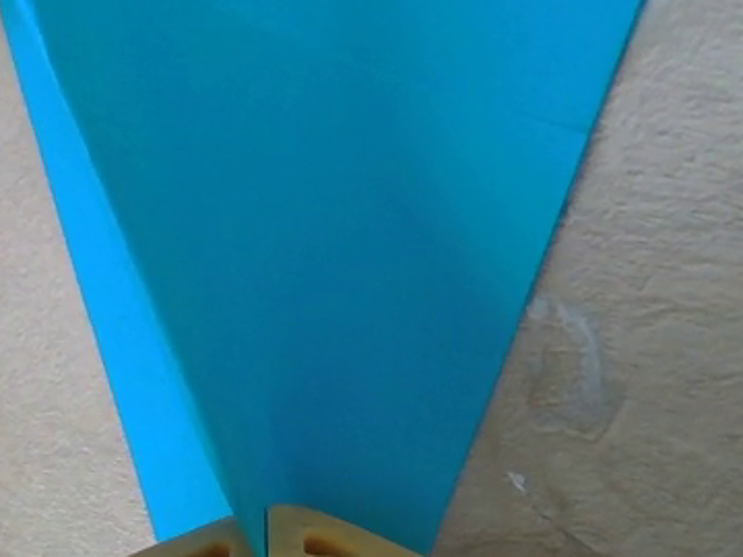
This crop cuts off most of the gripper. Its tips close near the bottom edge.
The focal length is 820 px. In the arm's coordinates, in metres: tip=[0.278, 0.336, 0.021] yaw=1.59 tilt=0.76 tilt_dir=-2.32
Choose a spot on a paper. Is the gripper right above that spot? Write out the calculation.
Paper: pixel (312, 137)
Going straight down, the gripper lands at: (310, 529)
Gap right in the image: about 0.007 m
Gap up in the image: about 0.047 m
Image right, in the arm's axes = (cos(yaw), sin(yaw)) = (cos(1.59), sin(1.59)) = (-0.019, 1.000)
Image up, in the arm's axes = (-sin(yaw), cos(yaw)) = (-1.000, -0.019)
Move = gap right * image right + gap up * image up = 0.007 * (-0.019, 1.000) + 0.047 * (-1.000, -0.019) = (-0.047, 0.006) m
Target = tip + move = (0.278, 0.336) + (-0.047, 0.006) = (0.231, 0.342) m
Length of the move = sqrt((-0.047)^2 + 0.006^2) = 0.047 m
Lined up (within 0.02 m)? 0.047 >= 0.02, so no
